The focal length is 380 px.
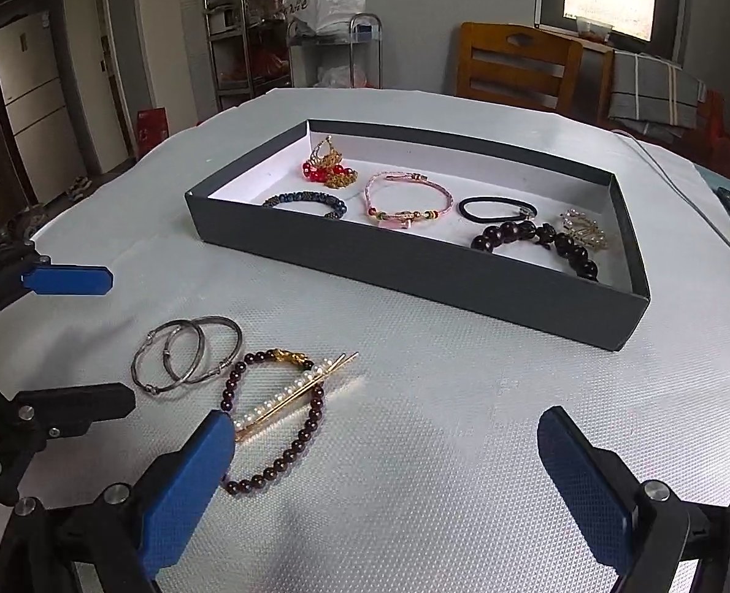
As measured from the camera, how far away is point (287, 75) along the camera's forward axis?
230.4cm

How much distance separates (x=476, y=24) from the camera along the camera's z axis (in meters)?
0.967

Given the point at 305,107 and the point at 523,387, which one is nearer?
the point at 523,387

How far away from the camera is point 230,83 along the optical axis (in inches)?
86.03

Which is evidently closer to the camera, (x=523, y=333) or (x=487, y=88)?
(x=523, y=333)

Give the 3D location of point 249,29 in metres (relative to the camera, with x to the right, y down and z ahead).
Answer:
(-0.751, -1.707, 1.885)

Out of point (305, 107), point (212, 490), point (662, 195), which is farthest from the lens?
point (305, 107)

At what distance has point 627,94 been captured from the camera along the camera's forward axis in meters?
0.788

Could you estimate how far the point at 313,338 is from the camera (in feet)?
0.630

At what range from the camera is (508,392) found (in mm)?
162

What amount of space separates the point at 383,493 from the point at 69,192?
3.358 meters

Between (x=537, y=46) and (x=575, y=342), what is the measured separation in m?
1.171

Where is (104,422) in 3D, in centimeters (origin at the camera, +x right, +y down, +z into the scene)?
(-13.6, 6.3, 15.4)

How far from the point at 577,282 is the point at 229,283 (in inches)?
7.80

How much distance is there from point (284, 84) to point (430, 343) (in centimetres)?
269.1

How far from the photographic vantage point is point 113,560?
0.044m

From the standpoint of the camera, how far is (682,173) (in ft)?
1.212

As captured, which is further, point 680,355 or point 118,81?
point 118,81

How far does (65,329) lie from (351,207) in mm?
235

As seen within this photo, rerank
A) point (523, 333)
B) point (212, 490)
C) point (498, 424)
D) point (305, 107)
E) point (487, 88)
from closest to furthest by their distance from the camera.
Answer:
1. point (212, 490)
2. point (498, 424)
3. point (523, 333)
4. point (305, 107)
5. point (487, 88)

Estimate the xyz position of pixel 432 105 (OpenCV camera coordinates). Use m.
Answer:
(0.101, -0.295, 0.522)

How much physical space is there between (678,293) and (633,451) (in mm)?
147

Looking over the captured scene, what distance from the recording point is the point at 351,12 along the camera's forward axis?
97.0 cm
